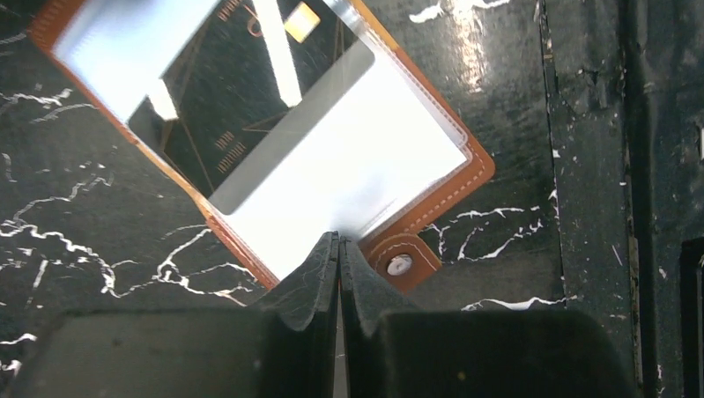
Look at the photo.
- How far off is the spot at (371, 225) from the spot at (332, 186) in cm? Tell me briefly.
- Roughly 2.3 cm.
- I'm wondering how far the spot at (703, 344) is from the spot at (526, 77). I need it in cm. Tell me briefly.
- About 13.4 cm.
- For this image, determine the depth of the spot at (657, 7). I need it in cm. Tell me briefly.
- About 13.6 cm.
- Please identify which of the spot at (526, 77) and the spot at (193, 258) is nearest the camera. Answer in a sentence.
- The spot at (526, 77) is the nearer one.
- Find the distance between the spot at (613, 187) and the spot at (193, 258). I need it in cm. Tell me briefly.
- Around 18.4 cm, point to point.
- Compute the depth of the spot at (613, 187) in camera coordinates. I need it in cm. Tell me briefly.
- Roughly 15.9 cm.
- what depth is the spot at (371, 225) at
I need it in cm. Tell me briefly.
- About 15.6 cm.
